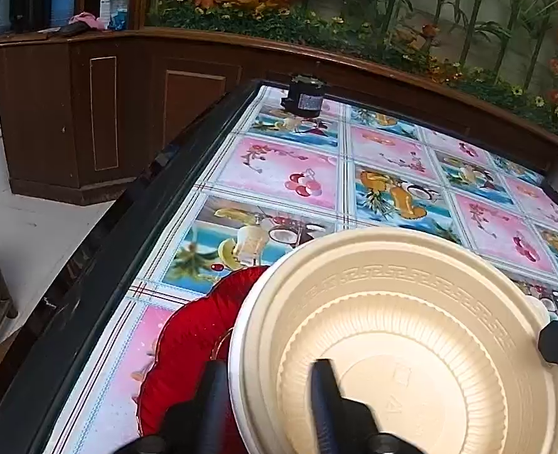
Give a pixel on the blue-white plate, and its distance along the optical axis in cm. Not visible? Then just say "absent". absent
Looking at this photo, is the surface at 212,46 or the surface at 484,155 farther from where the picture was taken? The surface at 212,46.
